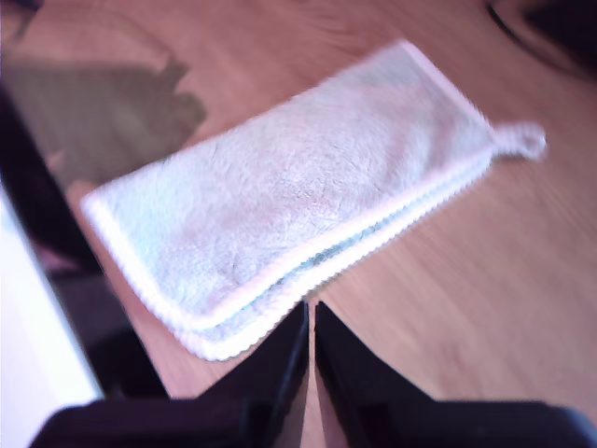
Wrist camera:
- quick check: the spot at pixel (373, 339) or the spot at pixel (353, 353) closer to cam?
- the spot at pixel (353, 353)
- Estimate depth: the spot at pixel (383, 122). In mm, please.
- 332 millimetres
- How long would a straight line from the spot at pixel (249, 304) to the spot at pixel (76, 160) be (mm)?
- 174 millimetres
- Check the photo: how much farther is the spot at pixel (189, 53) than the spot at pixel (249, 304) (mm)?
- 117 millimetres
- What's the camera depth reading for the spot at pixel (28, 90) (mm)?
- 348 millimetres
